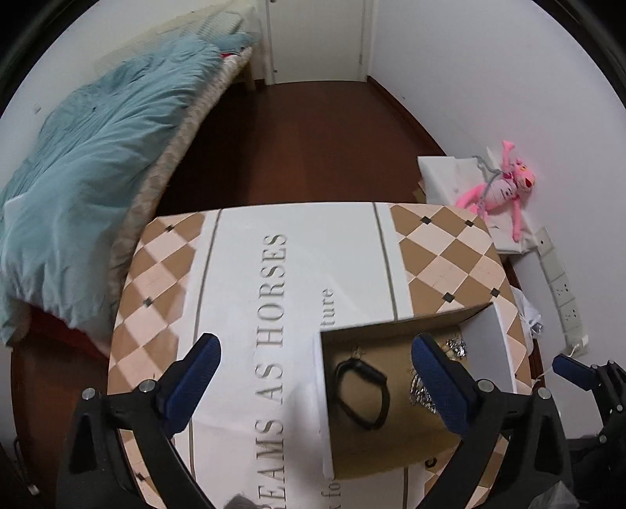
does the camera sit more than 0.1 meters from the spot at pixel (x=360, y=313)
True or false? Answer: True
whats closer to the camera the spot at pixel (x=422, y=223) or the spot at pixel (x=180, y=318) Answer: The spot at pixel (x=180, y=318)
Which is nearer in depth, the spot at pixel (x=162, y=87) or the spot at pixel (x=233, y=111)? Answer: The spot at pixel (x=162, y=87)
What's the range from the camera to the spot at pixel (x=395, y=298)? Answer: 0.267 meters
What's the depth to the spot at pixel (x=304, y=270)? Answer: 0.285 meters
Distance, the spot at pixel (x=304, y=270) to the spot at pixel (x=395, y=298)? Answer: 0.112 meters
